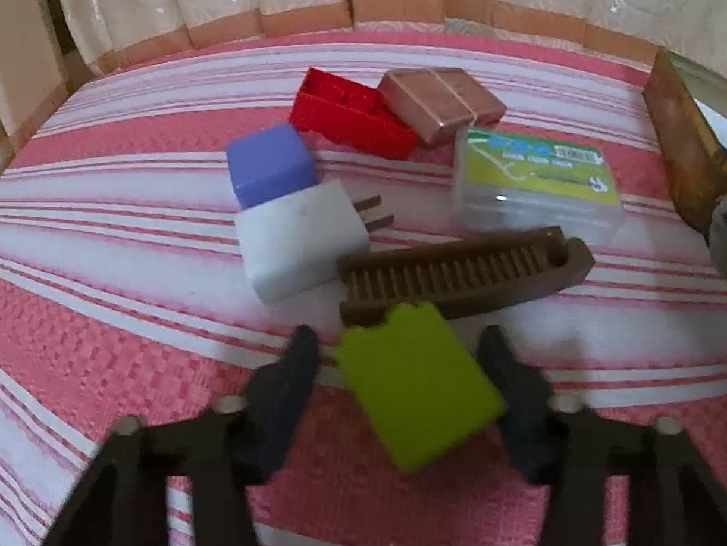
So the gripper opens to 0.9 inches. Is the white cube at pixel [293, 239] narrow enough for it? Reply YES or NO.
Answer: NO
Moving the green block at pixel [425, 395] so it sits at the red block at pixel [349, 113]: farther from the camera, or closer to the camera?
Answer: farther
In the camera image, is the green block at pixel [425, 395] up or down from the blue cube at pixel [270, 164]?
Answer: down
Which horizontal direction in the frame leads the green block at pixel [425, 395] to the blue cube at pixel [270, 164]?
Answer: left
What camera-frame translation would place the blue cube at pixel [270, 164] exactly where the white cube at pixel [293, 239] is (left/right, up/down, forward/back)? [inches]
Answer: 0.8 right, 1.4 down, 1.1 back
